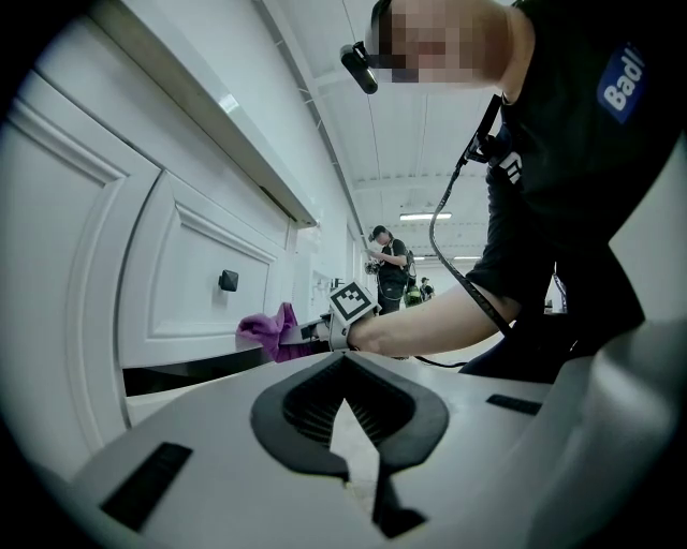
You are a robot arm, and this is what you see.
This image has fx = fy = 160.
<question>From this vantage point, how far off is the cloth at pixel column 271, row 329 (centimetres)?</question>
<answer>25 centimetres</answer>
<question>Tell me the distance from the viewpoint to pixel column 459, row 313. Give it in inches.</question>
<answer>8 inches</answer>
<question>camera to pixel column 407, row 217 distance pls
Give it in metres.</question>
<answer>3.56 metres</answer>
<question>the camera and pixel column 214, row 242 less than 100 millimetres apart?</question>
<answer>no</answer>
